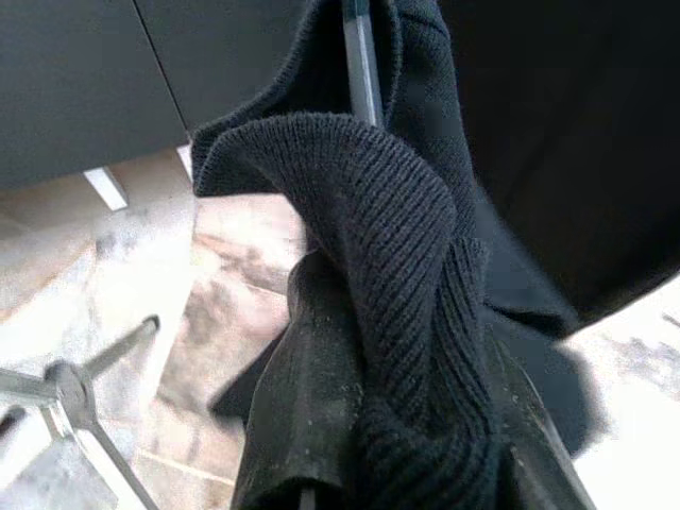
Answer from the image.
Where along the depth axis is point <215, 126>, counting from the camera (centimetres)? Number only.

8.9

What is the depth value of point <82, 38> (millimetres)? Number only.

582

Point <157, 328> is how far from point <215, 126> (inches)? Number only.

33.4

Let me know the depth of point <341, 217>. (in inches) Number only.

2.5

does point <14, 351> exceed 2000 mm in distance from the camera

No

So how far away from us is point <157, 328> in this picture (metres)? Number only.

0.847

